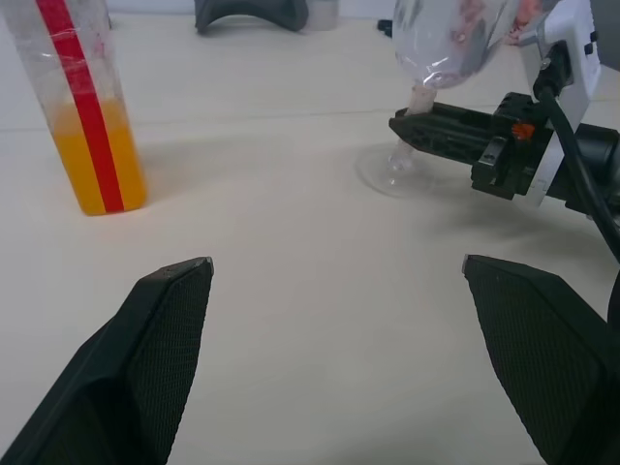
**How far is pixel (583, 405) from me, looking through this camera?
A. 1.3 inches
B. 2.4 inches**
B.

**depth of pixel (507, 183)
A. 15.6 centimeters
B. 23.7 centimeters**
B.

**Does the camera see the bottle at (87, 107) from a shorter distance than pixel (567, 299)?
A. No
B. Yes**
A.

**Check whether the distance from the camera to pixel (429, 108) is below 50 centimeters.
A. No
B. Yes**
B.

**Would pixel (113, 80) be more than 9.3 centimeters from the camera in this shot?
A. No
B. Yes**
B.

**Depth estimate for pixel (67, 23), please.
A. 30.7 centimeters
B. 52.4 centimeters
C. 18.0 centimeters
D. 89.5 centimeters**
C.

